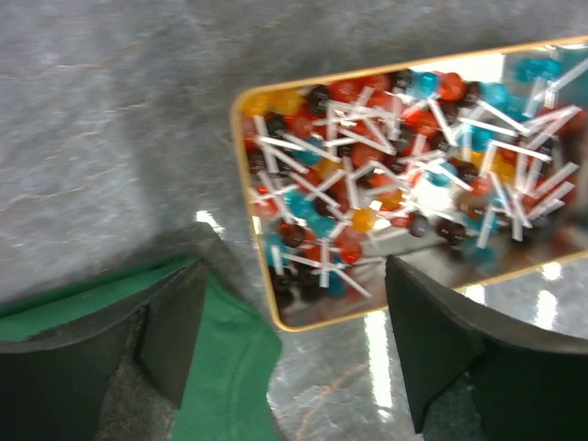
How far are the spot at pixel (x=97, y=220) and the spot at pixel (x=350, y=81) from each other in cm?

15 cm

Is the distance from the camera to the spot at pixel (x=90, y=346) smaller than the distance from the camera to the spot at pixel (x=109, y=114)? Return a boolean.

true

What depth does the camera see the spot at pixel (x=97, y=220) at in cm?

19 cm

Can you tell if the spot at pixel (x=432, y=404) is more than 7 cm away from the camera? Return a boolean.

true

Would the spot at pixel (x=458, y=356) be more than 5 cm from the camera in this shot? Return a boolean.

true

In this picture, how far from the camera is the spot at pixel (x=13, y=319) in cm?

18 cm

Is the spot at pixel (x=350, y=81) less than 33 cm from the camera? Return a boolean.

true

